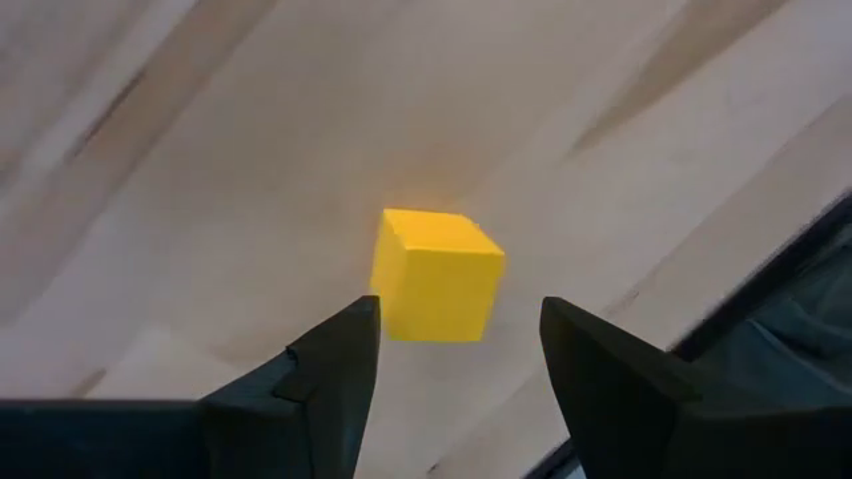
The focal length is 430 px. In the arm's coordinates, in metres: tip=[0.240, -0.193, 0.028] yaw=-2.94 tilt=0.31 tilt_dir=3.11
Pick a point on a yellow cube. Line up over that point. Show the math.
Yellow cube: at (439, 258)
Spot straight below the gripper: (463, 311)
Gap right in the picture ≈ -0.006 m
Gap up in the picture ≈ 0.016 m
Picture right, in the arm's axes = (cos(yaw), sin(yaw)) = (cos(-2.94), sin(-2.94)) = (-0.980, -0.200)
Picture up, in the arm's axes = (-sin(yaw), cos(yaw)) = (0.200, -0.980)
Move = gap right · picture right + gap up · picture up = -0.006 · (-0.980, -0.200) + 0.016 · (0.200, -0.980) = (0.009, -0.014) m
Goal = tip + move = (0.240, -0.193) + (0.009, -0.014) = (0.249, -0.207) m
Distance to move = √(0.009² + (-0.014)²) = 0.017 m
Lined up before moving (within 0.02 m)? 0.017 < 0.02, so yes
